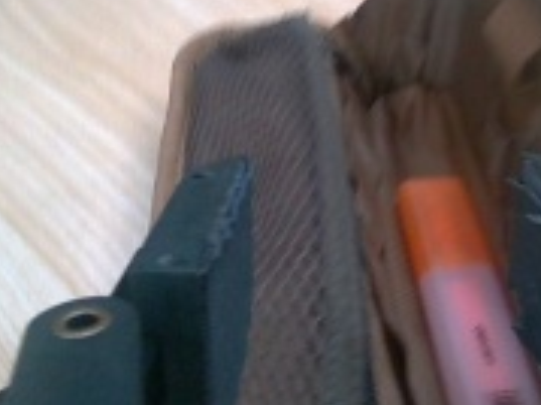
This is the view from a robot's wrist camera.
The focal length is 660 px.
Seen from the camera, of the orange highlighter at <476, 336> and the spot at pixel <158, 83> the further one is the spot at pixel <158, 83>.
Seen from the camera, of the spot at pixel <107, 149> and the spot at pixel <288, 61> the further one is the spot at pixel <107, 149>.
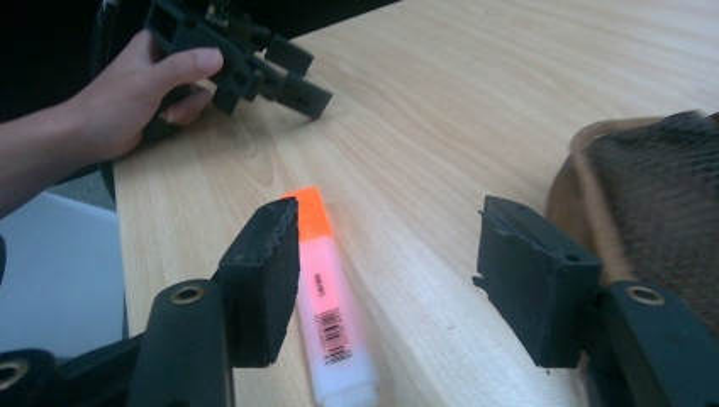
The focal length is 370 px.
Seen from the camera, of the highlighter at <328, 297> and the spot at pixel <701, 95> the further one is the spot at pixel <701, 95>.
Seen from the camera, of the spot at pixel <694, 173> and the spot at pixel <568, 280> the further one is the spot at pixel <694, 173>.
